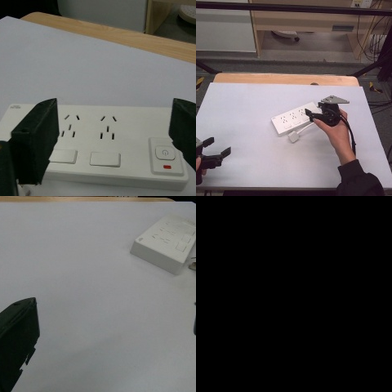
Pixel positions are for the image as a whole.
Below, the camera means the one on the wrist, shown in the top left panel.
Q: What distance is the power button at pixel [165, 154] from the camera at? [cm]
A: I'd say 16.9 cm.
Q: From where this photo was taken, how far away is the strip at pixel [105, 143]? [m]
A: The strip at pixel [105, 143] sits about 0.186 m away.
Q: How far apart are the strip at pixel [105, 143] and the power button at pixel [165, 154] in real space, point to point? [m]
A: Straight line: 0.059 m.
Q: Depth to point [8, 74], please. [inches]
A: 12.9 in.
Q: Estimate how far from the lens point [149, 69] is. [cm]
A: Close to 29.7 cm.
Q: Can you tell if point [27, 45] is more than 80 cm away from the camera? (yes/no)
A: No
